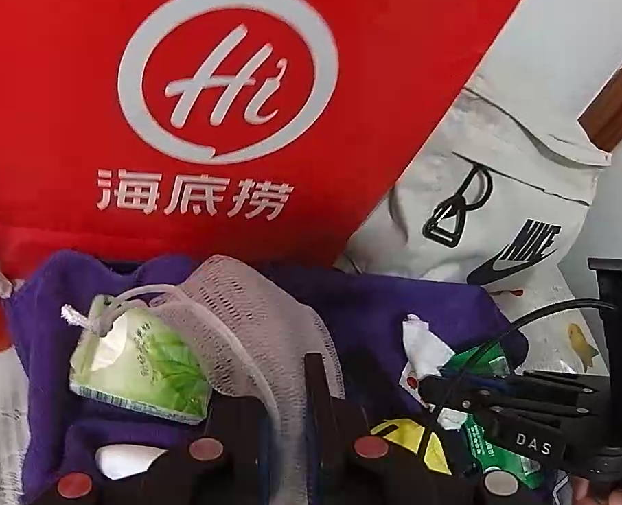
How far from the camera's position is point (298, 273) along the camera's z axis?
0.271 metres

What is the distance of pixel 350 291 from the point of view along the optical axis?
0.293m

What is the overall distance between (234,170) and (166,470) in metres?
0.145

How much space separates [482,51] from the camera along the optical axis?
16.7cm

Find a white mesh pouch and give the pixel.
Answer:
(249,317)

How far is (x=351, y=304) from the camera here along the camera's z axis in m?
0.301

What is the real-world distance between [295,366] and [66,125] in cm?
12.8

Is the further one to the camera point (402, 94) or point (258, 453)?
point (402, 94)

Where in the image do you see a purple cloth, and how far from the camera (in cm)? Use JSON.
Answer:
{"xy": [51, 331], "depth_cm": 18.1}

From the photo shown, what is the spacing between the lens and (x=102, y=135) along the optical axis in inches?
5.99

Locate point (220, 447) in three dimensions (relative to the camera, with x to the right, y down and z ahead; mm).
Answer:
(-18, 40, 78)

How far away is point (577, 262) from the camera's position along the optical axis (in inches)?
24.46

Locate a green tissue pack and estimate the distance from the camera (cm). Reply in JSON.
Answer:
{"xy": [139, 365], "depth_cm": 19.5}

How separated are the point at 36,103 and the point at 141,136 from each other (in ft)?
0.154

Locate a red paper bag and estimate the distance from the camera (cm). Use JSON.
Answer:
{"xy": [222, 57], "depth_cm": 14.0}

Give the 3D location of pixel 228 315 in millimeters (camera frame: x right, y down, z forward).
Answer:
(-26, 20, 131)

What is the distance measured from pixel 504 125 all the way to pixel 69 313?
1.002 ft

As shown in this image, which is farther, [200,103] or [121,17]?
[200,103]

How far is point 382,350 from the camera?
0.303 metres

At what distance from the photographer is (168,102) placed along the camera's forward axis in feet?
0.489

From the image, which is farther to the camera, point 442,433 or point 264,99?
point 442,433
